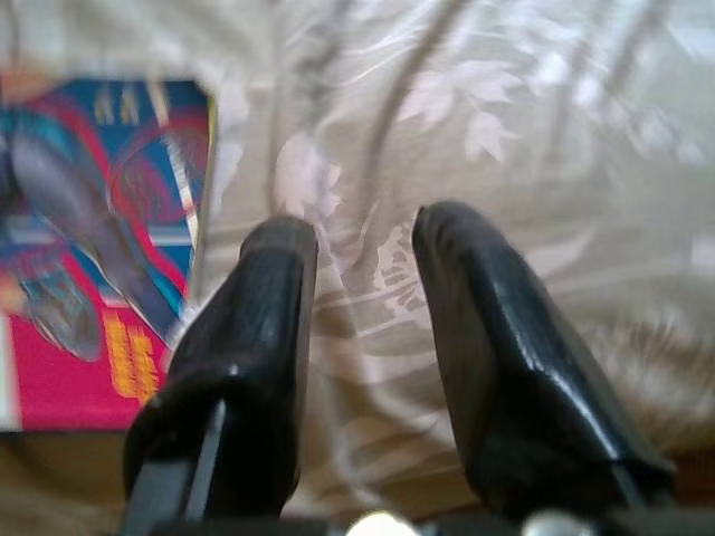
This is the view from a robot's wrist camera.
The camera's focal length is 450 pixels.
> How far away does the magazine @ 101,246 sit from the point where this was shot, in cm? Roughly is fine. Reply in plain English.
The magazine @ 101,246 appears at a camera distance of 18 cm.
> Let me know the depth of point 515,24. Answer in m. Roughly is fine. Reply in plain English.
The estimated depth of point 515,24 from the camera is 0.28 m.
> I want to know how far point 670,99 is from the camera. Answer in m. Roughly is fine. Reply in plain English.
The estimated depth of point 670,99 from the camera is 0.28 m.
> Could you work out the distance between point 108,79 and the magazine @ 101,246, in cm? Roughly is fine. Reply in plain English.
A string stretched from point 108,79 to the magazine @ 101,246 would measure 8 cm.
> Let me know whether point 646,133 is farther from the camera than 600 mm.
No.
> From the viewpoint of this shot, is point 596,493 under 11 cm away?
Yes.
